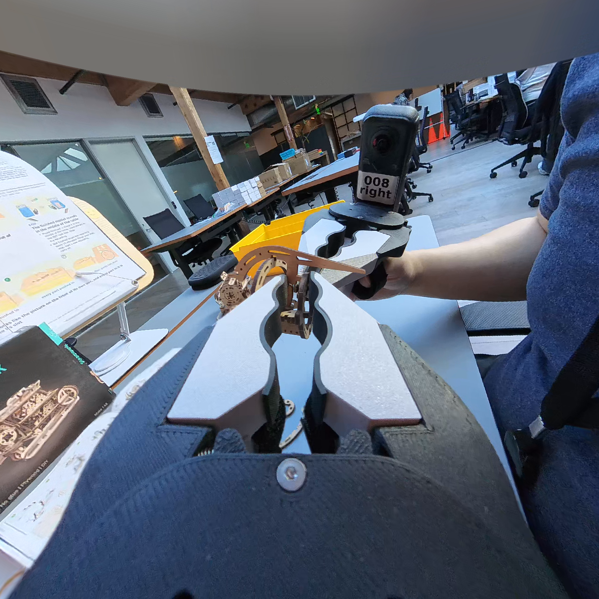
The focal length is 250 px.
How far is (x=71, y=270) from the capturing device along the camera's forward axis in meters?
0.472

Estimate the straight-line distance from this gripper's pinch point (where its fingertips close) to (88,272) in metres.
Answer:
0.529

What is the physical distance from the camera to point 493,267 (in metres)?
0.295

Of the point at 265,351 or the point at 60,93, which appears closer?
the point at 265,351

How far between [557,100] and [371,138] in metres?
2.629

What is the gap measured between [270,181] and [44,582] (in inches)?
207.08

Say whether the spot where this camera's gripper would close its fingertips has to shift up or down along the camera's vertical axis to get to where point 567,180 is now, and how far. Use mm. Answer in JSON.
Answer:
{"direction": "up", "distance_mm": 73}

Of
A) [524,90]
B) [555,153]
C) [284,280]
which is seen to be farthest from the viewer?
[524,90]

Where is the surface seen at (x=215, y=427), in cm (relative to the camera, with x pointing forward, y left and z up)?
(6.3, 2.1, -3.2)

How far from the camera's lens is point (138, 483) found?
5.2 cm

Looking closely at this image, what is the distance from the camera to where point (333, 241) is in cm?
20.9

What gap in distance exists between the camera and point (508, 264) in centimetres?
29.3

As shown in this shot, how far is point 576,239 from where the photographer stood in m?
0.162

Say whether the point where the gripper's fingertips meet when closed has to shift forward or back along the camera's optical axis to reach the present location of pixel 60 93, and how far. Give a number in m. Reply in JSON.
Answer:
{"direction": "forward", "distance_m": 3.494}

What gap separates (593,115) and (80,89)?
610.9cm

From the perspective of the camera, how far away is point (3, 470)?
0.316 metres

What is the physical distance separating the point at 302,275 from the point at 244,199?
3.525 meters

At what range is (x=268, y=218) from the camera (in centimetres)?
450.0

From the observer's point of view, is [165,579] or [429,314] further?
[429,314]

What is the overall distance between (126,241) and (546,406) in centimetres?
71.4

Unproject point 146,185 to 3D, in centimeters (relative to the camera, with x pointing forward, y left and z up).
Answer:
(489.7, 298.2, 221.6)

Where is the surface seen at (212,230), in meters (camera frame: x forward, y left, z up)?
(2.698, 0.933, 0.742)

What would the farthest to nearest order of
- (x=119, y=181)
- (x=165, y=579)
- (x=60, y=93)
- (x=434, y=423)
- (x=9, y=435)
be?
(x=119, y=181) > (x=60, y=93) > (x=9, y=435) > (x=434, y=423) > (x=165, y=579)

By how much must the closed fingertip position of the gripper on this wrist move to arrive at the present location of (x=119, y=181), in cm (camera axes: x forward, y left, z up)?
(429.4, 317.6, 207.5)

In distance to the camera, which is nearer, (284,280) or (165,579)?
(165,579)

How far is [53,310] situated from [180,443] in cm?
53.9

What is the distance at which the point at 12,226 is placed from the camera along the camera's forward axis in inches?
17.05
